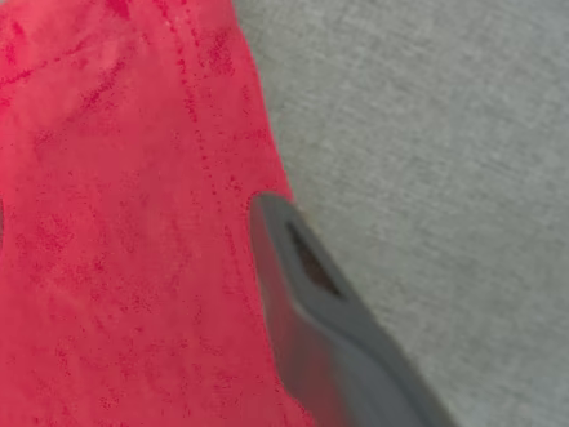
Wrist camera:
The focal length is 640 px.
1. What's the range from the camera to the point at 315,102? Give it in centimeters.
16.1cm
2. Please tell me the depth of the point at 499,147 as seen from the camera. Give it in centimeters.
17.8cm
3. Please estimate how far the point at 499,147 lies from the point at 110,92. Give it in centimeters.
10.0cm
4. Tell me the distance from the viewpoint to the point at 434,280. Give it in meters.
0.178m
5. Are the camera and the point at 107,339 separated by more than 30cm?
no
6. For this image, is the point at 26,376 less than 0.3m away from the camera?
yes
